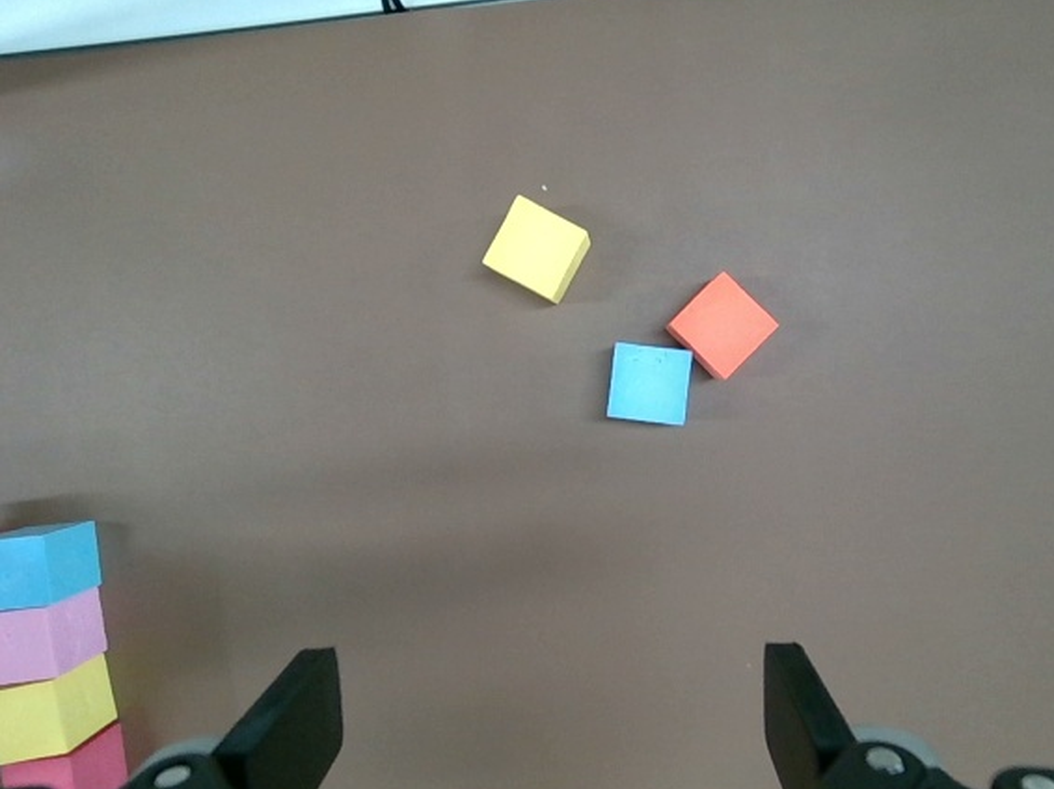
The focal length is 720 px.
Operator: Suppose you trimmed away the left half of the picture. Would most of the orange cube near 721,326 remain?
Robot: yes
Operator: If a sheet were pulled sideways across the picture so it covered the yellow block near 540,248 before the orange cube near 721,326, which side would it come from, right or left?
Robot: left
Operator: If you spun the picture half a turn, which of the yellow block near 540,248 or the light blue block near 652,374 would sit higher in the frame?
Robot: the light blue block
